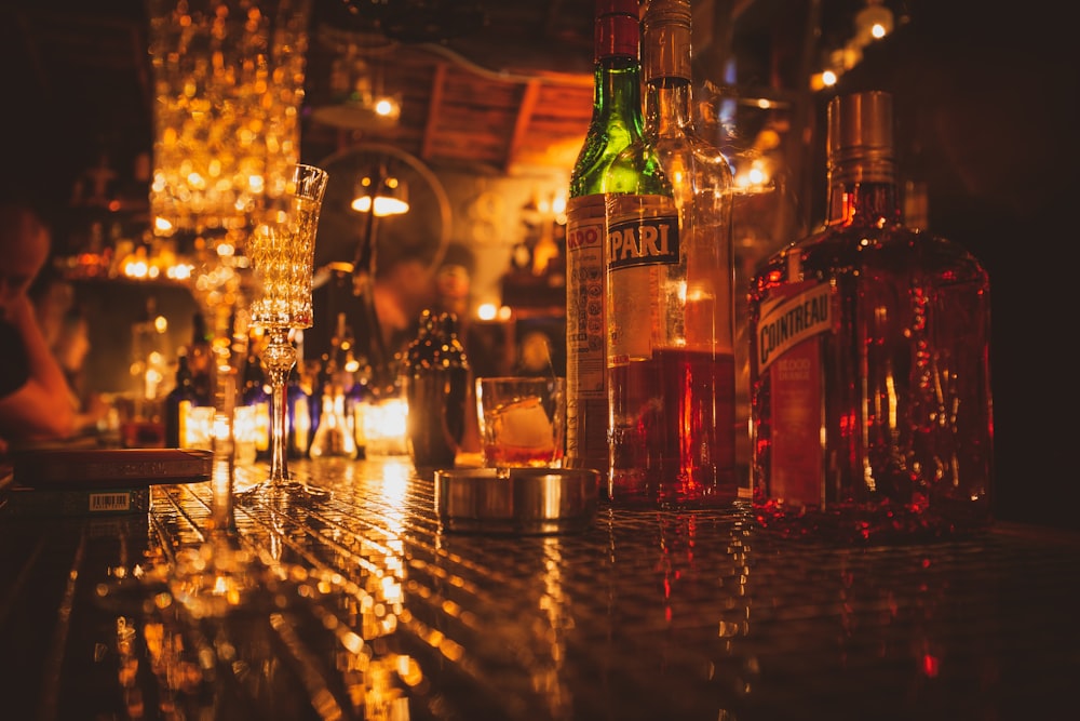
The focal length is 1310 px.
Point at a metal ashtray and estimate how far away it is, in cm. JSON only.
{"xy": [515, 501], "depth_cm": 67.1}
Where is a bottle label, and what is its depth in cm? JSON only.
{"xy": [585, 329], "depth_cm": 85.8}
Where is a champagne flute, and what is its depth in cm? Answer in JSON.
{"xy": [284, 312], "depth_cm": 86.0}
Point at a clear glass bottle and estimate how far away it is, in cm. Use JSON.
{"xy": [871, 361], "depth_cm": 66.0}
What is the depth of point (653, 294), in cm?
80.4
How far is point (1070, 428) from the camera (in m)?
0.97
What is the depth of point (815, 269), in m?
0.68
